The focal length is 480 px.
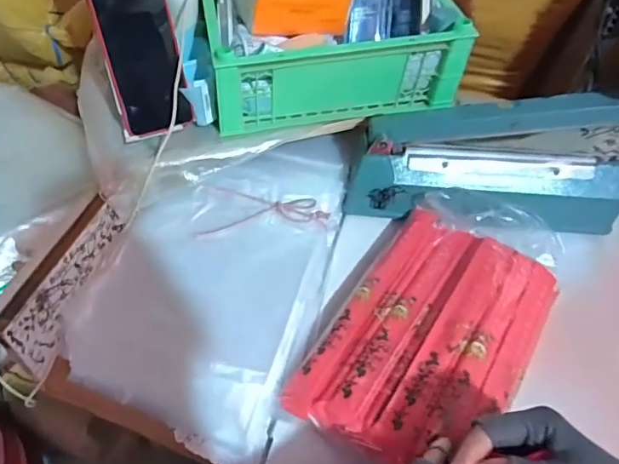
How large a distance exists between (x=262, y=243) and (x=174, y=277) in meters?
0.107

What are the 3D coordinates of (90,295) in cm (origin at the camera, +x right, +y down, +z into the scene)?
(-23.9, 6.9, 49.9)

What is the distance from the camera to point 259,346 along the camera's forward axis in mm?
485

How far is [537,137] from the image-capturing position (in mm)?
677

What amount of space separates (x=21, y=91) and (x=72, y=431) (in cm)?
61.8

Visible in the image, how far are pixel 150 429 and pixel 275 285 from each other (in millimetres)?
190

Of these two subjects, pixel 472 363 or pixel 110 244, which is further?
pixel 110 244

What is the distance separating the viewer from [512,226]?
0.581m

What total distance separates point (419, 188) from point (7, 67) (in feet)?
3.576

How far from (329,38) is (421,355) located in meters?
0.382

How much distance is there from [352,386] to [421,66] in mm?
357

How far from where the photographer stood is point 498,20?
0.980 m

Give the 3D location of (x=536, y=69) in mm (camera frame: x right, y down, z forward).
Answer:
(473, -350, 1123)

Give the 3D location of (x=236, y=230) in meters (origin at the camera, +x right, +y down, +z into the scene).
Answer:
(-0.088, -0.002, 0.560)

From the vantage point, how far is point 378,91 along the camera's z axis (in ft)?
1.925

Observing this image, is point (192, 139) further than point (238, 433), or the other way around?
point (192, 139)

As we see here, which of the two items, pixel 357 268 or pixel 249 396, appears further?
pixel 357 268

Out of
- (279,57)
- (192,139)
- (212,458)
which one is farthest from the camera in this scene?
(192,139)

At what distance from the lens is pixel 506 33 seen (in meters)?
1.000

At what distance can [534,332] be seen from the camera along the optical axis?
20.39 inches

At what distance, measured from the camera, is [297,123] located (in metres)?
0.588

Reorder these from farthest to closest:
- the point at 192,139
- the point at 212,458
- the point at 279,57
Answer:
1. the point at 192,139
2. the point at 279,57
3. the point at 212,458

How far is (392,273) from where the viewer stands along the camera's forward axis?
0.547 m
